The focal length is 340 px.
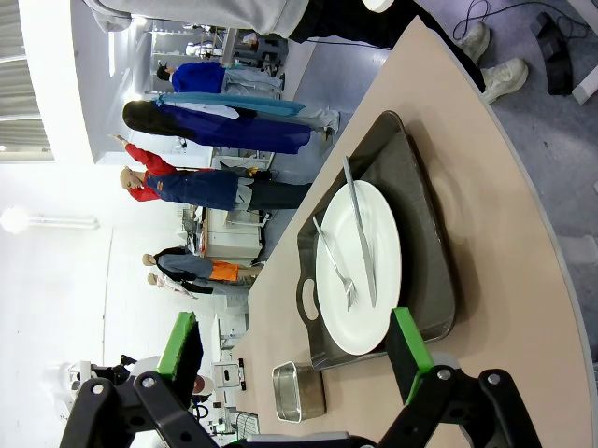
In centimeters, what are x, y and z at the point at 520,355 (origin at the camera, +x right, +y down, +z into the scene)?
(19.2, 10.9, 23.7)

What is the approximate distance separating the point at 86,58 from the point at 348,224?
3760 millimetres

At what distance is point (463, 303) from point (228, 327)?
16.447 ft

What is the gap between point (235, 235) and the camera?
15.175 feet

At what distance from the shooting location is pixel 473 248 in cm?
30.7

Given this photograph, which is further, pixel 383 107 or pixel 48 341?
pixel 48 341

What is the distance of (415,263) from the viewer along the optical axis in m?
0.388

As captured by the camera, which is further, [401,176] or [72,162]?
[72,162]

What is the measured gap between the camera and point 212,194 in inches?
98.09

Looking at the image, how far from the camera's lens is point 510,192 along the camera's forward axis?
0.265m

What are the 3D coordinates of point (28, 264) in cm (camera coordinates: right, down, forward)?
(-422.6, 54.3, 405.7)

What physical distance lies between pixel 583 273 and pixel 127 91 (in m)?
5.289

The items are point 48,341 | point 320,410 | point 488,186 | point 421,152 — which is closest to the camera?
point 488,186

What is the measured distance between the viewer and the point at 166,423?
0.072 meters

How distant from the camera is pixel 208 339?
4.771 metres

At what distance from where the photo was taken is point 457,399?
8.6 centimetres

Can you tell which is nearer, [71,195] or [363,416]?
[363,416]

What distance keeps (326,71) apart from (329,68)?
52 millimetres

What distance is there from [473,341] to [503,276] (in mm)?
74

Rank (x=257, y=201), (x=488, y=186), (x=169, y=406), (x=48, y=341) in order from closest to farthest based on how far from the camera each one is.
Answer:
(x=169, y=406) < (x=488, y=186) < (x=257, y=201) < (x=48, y=341)

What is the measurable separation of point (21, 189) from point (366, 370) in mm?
5774

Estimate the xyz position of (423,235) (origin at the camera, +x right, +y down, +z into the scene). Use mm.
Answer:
(144, 7, 377)

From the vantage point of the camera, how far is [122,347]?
4223 mm
